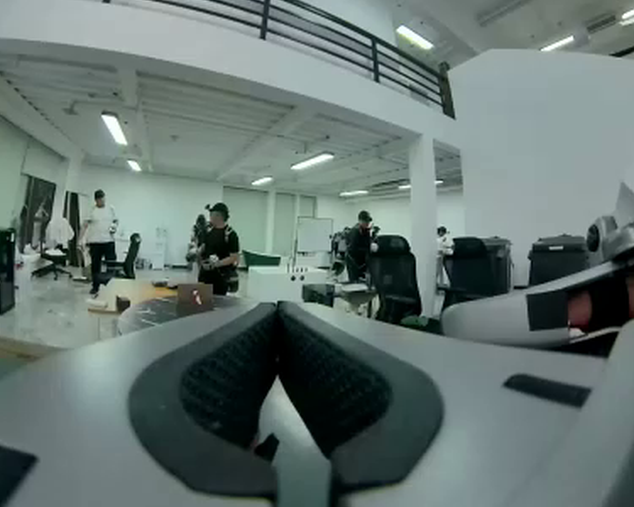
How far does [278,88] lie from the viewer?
6.519 ft

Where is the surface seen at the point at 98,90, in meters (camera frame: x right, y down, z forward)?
(-2.638, -1.830, 1.967)

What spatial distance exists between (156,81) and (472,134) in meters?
4.481

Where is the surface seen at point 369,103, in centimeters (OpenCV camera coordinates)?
(64.5, -164.3, 254.5)

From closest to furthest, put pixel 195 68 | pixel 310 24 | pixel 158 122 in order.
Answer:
pixel 195 68 < pixel 310 24 < pixel 158 122

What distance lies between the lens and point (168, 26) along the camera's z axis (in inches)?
51.75

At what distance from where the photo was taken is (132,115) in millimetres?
2750

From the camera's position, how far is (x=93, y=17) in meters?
0.963

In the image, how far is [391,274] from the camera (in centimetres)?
230.4

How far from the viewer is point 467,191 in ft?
12.159

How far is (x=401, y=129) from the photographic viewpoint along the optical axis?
2.963 m

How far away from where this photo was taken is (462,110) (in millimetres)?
3463

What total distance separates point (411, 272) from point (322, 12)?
10.281 feet

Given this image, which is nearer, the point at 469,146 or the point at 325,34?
the point at 325,34

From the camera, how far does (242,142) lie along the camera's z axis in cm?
414.9

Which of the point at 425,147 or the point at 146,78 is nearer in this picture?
the point at 146,78

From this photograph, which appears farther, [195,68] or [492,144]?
[492,144]

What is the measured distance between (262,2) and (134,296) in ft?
10.791

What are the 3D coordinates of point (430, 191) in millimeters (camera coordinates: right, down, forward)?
(1534, -762, 3284)

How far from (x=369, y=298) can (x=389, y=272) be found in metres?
0.708

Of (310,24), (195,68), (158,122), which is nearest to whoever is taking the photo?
(195,68)

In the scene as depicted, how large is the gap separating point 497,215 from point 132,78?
498.2 centimetres

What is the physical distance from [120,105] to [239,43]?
2.108 metres
